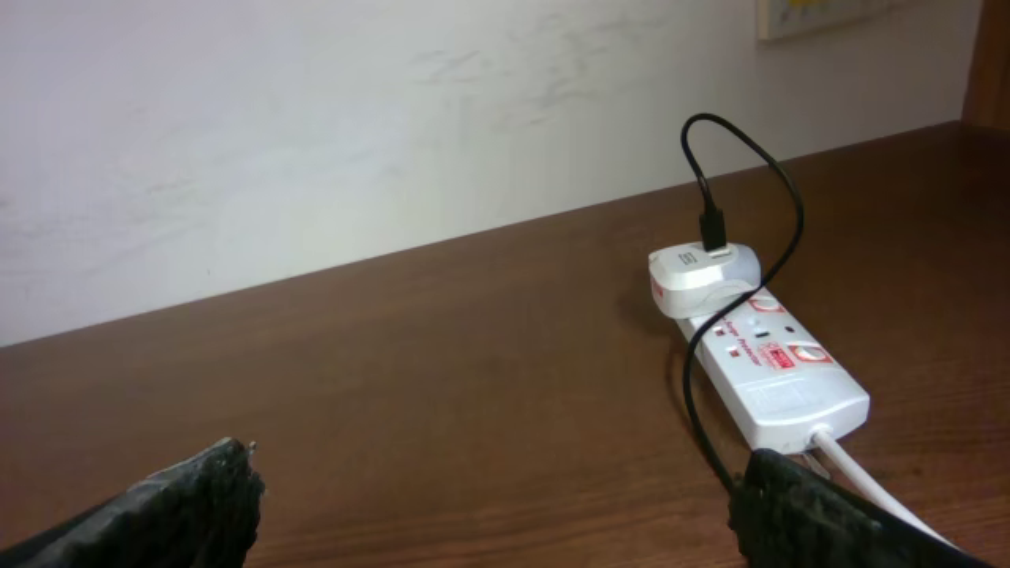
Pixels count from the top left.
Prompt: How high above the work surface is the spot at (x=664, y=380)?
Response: 0.0 cm

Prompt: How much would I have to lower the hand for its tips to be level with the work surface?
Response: 17.0 cm

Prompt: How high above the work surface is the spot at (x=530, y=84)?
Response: 15.5 cm

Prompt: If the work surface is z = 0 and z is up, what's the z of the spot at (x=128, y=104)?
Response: 23.7 cm

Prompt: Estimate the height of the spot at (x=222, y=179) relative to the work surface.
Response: 13.8 cm

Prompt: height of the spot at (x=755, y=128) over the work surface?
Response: 4.8 cm

